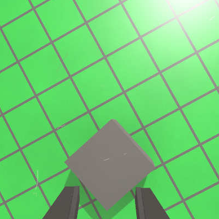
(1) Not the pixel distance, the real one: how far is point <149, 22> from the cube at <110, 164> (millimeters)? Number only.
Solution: 95
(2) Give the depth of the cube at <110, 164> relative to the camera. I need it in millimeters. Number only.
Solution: 162
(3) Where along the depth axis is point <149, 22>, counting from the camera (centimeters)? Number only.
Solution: 19.9
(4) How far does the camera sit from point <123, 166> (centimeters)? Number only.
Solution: 16.2
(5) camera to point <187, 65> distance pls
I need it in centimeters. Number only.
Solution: 19.5
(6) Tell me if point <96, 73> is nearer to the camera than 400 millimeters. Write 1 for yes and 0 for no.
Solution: 1
